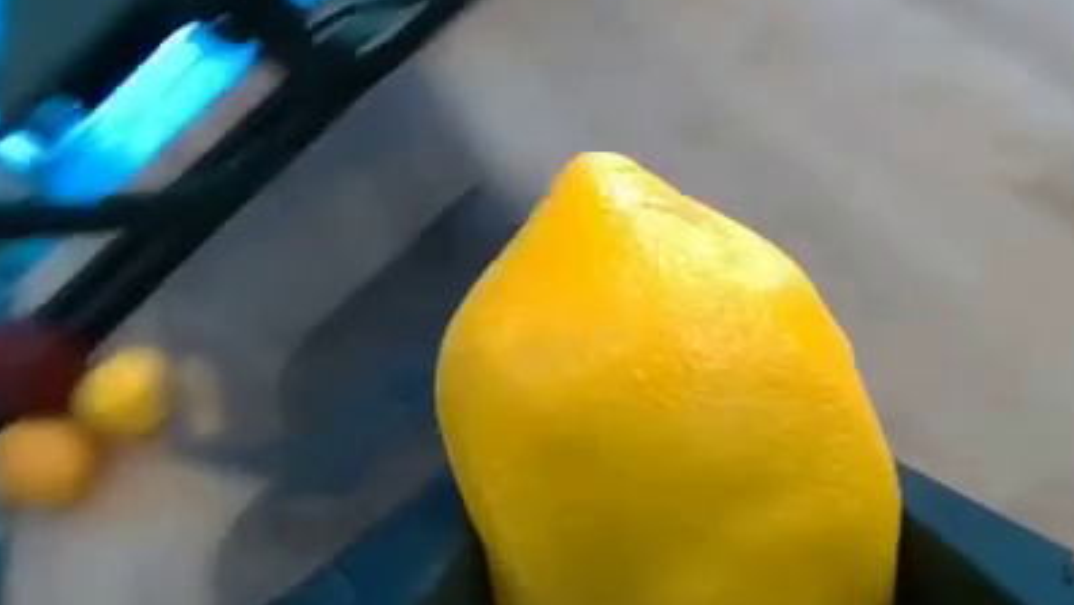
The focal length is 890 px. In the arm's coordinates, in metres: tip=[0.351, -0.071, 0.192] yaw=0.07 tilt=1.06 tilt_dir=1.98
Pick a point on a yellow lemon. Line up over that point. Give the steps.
Yellow lemon: pixel (668, 470)
Going straight down, the gripper lands at: (696, 489)
Gap right in the image ≈ 0.009 m (measured in the arm's xy plane; from this camera angle, the point appears left of the landing spot)
Gap up in the image ≈ -0.012 m (measured in the arm's xy plane; from this camera angle, the point appears above the landing spot)
Image right, in the arm's axes = (cos(yaw), sin(yaw)) = (cos(0.07), sin(0.07)) = (0.998, 0.070)
Image up, in the arm's axes = (-sin(yaw), cos(yaw)) = (-0.070, 0.998)
Move = gap right * image right + gap up * image up = 0.009 * (0.998, 0.070) + (-0.012) * (-0.070, 0.998) = (0.010, -0.011) m
New position = tip + move = (0.351, -0.071) + (0.010, -0.011) = (0.361, -0.082) m
Distance to move = sqrt(0.010^2 + (-0.011)^2) = 0.015 m
Already lined up (within 0.02 m)? 0.015 < 0.02, so yes
